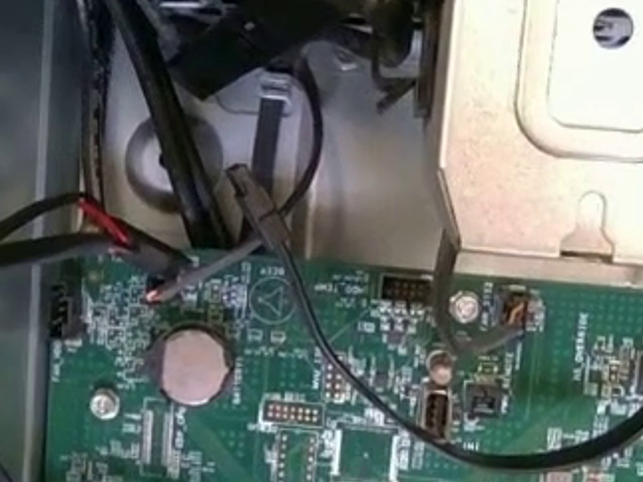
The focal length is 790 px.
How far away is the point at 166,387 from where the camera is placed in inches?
8.18

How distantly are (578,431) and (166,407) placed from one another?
112mm

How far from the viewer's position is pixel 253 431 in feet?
0.70

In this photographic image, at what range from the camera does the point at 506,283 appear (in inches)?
8.16

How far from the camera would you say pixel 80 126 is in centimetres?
22.4

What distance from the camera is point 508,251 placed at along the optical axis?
12.6 cm

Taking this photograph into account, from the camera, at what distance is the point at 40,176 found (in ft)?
0.68

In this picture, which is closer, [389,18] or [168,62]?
[389,18]

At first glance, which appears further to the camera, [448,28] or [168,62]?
[168,62]

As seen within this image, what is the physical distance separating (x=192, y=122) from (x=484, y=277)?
0.309 ft

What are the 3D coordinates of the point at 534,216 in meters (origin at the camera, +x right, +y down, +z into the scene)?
(0.034, -0.004, 0.125)

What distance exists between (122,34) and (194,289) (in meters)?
0.07

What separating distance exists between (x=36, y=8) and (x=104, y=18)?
0.078ft

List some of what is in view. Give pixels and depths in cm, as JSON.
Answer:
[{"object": "motherboard", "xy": [584, 391], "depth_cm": 20.7}, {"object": "metal bracket", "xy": [624, 34], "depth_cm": 12.5}, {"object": "coin battery", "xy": [190, 365], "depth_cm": 20.7}]

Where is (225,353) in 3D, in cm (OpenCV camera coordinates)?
(-2.6, 3.0, 20.7)

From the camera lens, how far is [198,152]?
220 millimetres

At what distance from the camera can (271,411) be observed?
21.2 cm
